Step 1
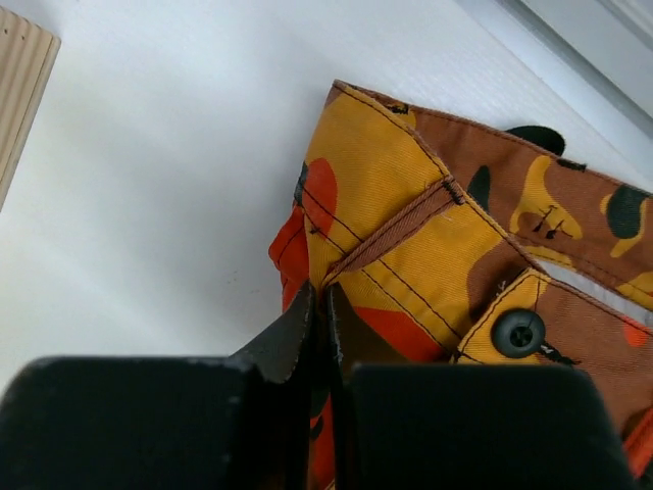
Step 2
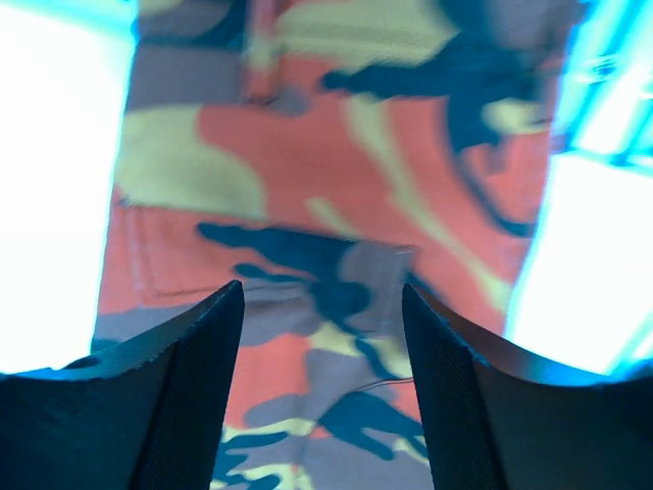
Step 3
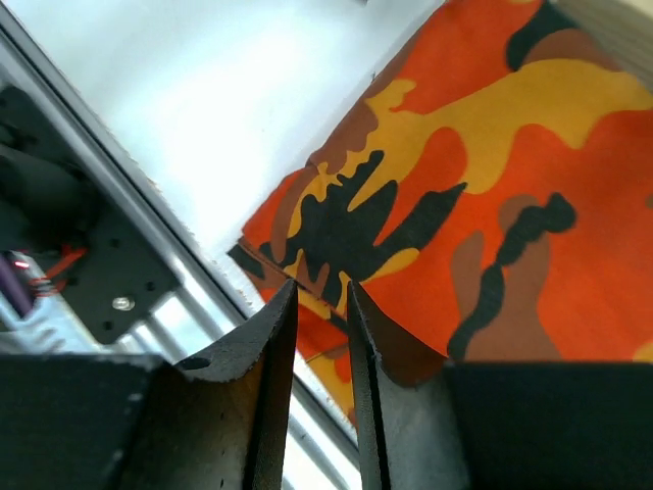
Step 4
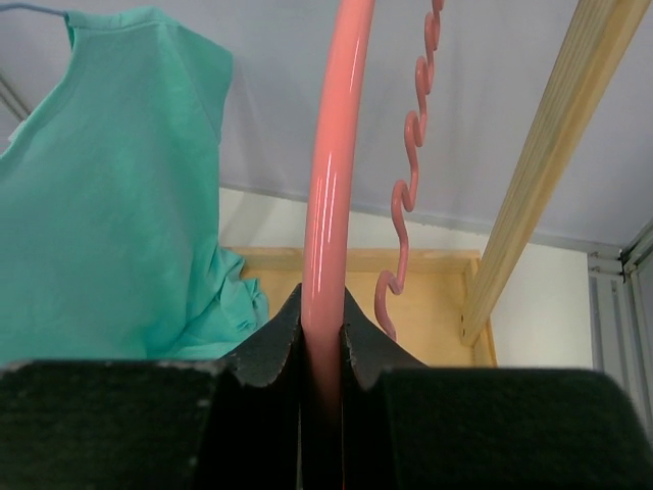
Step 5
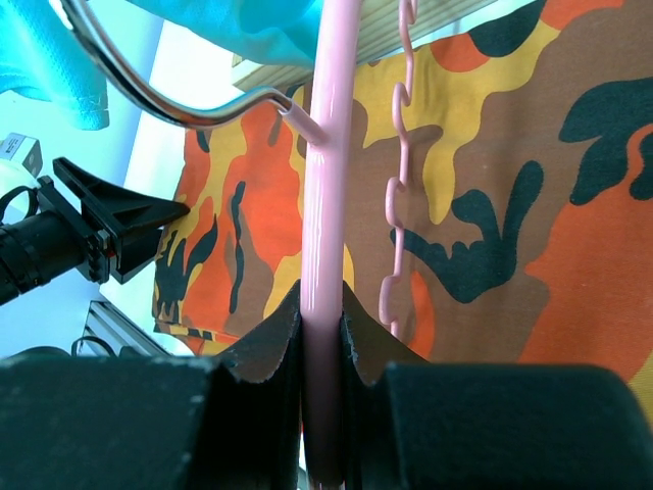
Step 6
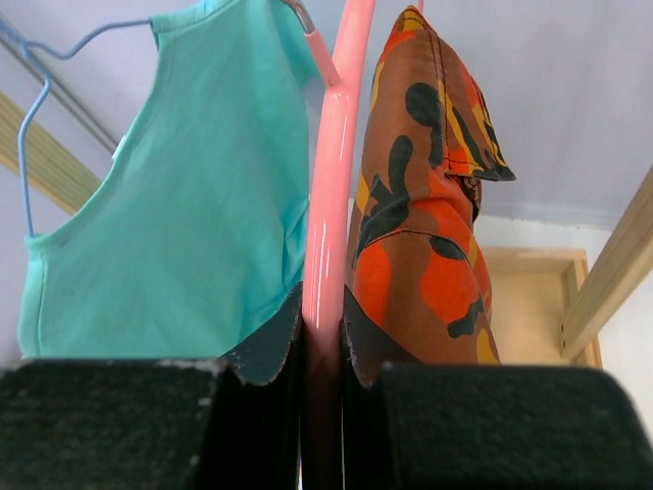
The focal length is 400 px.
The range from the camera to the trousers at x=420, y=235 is 20 centimetres.
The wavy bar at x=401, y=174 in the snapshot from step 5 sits 23 centimetres from the camera.
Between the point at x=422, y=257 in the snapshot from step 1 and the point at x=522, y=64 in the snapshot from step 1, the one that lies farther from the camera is the point at x=522, y=64 in the snapshot from step 1.
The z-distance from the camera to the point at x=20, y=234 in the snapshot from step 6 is 78 centimetres.
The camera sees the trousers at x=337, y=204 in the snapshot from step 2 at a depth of 16 centimetres.
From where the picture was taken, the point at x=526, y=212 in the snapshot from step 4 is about 35 centimetres away.
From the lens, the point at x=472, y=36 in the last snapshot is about 44 centimetres away.
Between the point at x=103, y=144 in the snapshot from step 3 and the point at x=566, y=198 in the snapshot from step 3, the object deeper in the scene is the point at x=103, y=144 in the snapshot from step 3.
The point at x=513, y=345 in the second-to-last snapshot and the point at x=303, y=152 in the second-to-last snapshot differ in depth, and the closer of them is the point at x=513, y=345 in the second-to-last snapshot.
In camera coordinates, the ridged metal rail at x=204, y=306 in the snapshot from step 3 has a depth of 27 centimetres.
